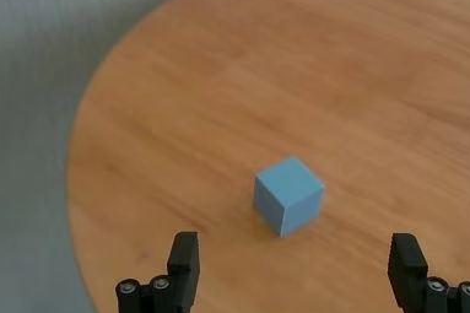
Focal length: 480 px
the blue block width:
0.043 meters
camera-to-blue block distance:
0.279 meters
